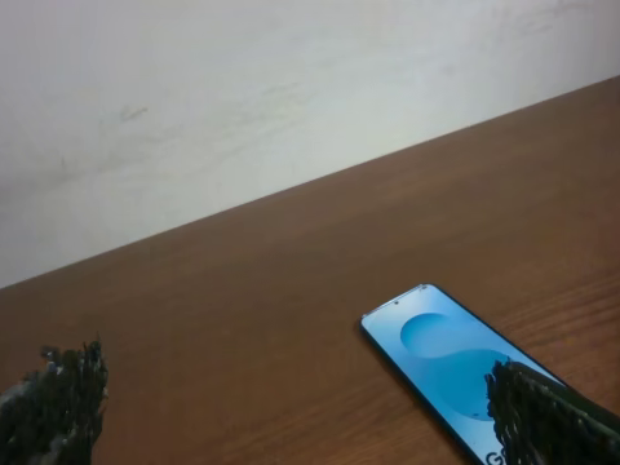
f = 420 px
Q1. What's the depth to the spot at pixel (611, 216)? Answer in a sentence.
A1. The depth is 0.396 m.

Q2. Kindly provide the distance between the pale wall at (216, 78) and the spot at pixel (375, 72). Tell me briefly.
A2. Roughly 0.225 m.

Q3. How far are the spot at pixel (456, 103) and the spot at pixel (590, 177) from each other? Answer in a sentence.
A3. I'd say 0.255 m.

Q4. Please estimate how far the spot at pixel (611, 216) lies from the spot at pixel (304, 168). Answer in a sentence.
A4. I'd say 0.389 m.

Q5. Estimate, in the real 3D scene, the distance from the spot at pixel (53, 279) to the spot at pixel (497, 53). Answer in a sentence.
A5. I'd say 0.730 m.

